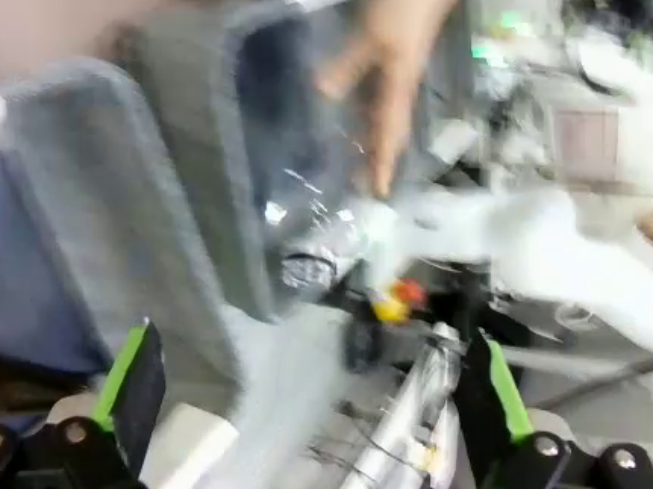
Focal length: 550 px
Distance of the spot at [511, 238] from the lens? About 0.800 m.
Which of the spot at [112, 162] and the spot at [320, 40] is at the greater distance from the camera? The spot at [320, 40], it's more distant.
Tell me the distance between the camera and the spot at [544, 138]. 2.749 m.
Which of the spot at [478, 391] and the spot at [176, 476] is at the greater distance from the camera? The farther one is the spot at [176, 476].
